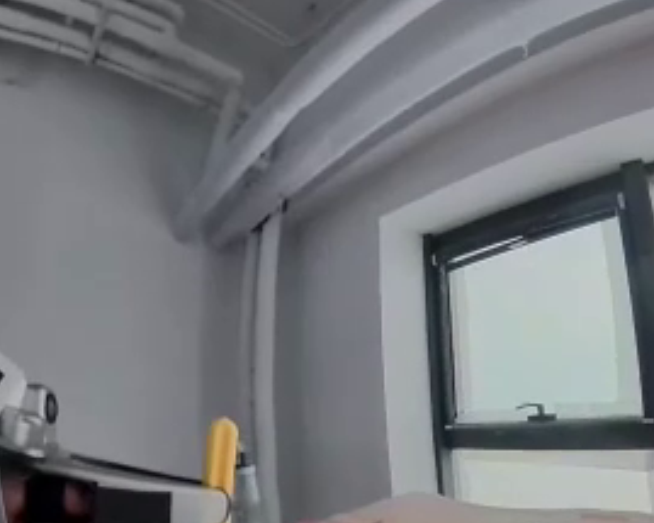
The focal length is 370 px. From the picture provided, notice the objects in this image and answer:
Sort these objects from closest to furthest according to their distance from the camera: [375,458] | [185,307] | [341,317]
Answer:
[375,458] < [341,317] < [185,307]

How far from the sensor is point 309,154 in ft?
4.90

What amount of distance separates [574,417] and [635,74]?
3.698 feet

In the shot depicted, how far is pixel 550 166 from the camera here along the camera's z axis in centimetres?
107.4

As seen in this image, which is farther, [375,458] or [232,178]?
[232,178]

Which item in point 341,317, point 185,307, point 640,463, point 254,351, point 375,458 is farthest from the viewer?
point 185,307

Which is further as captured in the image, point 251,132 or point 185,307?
point 185,307

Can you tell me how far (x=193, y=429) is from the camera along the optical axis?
6.264ft

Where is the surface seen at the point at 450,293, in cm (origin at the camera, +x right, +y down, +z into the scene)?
(52.2, 12.5, 154.0)

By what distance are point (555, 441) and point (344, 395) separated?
2.861 ft

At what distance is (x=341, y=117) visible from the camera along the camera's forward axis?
4.298 feet

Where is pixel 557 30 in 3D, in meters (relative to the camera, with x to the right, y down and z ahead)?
(0.565, -0.702, 0.868)

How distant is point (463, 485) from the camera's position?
1.27m

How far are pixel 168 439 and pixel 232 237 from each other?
108.2cm

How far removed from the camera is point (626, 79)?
2.648 ft

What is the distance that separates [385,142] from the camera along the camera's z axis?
1.48 metres

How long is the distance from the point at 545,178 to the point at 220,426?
128.0 cm

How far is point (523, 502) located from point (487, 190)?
119.6 cm

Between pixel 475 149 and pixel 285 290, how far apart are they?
119.5 cm

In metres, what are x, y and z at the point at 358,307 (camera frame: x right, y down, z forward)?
(0.122, 0.184, 1.530)

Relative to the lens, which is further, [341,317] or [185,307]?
[185,307]

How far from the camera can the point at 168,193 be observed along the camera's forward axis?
2.25 meters

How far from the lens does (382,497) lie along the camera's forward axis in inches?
46.88
